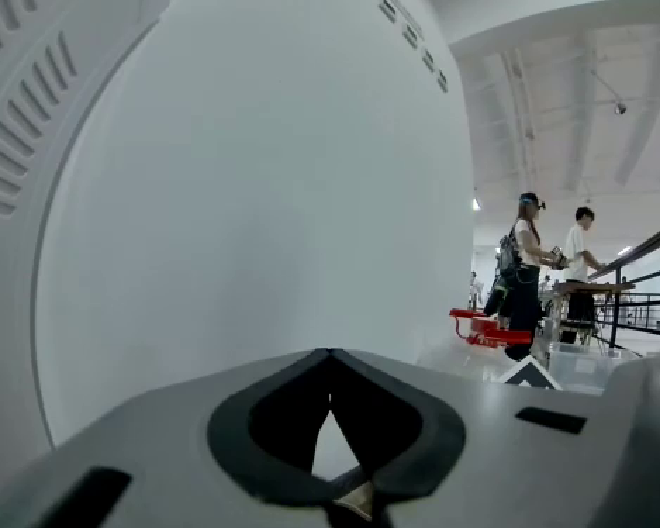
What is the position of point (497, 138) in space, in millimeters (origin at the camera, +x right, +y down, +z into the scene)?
(3008, -2166, 2828)

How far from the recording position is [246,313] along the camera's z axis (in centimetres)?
23.8

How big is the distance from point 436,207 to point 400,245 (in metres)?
0.247

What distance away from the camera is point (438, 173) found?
1.929ft

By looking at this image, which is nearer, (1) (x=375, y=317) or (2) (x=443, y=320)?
(1) (x=375, y=317)

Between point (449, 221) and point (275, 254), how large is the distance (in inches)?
24.80

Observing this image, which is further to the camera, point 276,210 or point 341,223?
point 341,223

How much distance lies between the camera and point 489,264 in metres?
5.638

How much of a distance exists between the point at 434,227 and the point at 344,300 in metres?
0.387

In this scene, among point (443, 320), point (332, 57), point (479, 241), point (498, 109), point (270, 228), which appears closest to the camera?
point (270, 228)

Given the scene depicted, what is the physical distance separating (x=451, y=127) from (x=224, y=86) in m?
0.880

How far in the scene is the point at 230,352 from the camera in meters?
0.225

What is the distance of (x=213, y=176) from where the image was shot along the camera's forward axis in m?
0.201

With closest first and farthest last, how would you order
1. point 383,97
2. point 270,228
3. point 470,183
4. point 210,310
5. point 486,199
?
point 210,310, point 270,228, point 383,97, point 470,183, point 486,199

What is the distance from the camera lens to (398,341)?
1.526 ft

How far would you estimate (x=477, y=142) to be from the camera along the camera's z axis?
10.249ft

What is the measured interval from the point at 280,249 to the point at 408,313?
362 mm

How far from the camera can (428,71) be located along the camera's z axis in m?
0.589

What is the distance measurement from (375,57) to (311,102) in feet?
1.012

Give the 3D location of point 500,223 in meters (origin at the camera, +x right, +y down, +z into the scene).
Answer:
(4.789, -1.066, 4.977)

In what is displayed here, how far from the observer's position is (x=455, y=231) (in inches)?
27.49

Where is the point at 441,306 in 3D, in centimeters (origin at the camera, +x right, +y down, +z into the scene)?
(35.2, 13.8, 62.9)

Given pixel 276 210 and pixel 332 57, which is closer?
pixel 276 210
